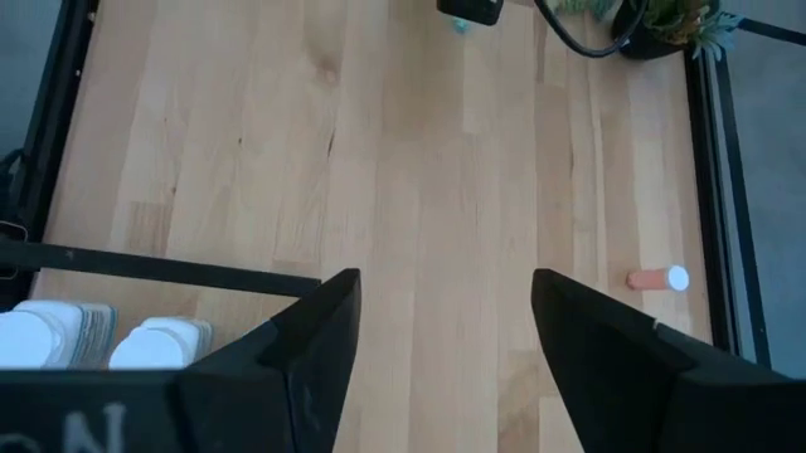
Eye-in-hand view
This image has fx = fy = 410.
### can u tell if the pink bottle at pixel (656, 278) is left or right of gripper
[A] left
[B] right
B

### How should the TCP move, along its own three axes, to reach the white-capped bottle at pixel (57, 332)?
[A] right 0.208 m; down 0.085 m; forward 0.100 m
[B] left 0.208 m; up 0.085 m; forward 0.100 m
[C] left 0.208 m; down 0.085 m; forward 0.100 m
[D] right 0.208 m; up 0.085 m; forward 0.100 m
C

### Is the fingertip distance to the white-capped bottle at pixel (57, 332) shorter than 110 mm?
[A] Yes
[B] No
B

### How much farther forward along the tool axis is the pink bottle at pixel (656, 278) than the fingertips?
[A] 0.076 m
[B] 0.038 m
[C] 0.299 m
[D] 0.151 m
C

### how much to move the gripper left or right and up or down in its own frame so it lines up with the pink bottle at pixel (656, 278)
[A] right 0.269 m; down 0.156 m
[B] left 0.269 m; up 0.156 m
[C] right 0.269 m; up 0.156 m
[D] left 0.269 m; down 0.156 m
A

